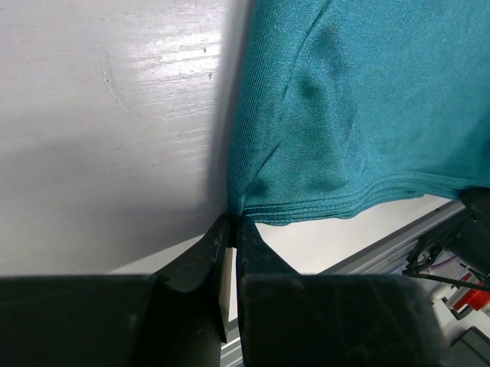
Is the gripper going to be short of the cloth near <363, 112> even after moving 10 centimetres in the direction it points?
No
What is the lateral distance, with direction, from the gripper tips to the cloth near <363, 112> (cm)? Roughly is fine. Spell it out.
Right: seven centimetres
